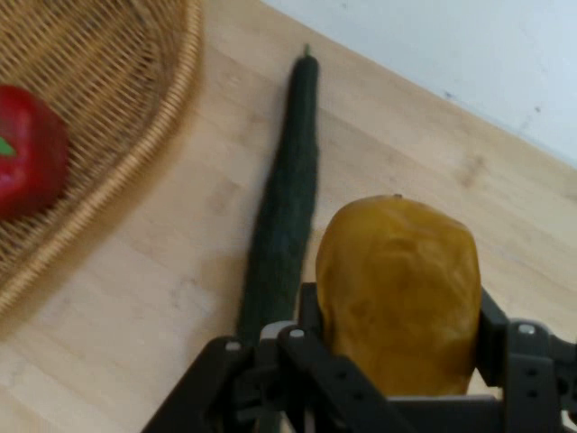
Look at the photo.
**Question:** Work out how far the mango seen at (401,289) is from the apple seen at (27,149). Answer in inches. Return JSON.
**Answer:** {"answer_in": 9.8}

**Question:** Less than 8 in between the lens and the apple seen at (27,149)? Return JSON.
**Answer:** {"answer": false}

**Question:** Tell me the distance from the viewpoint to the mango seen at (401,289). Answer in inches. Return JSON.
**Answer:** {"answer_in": 5.8}

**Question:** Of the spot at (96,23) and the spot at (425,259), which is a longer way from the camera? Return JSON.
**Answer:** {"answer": "spot at (96,23)"}

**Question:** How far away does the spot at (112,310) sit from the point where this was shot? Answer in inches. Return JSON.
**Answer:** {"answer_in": 14.4}

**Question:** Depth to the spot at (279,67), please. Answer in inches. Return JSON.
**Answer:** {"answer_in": 15.2}

